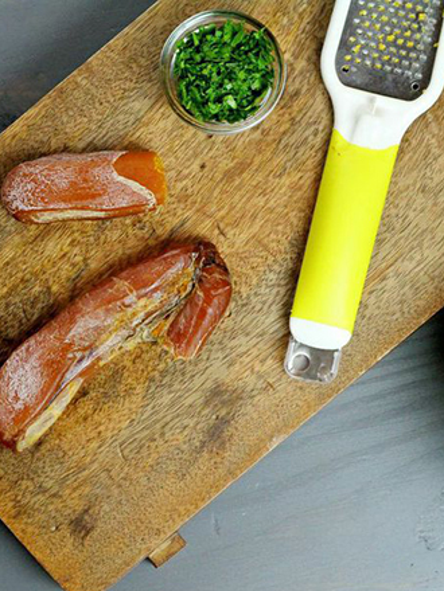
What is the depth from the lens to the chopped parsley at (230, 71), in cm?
91.8
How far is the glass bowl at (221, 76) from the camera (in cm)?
92.3
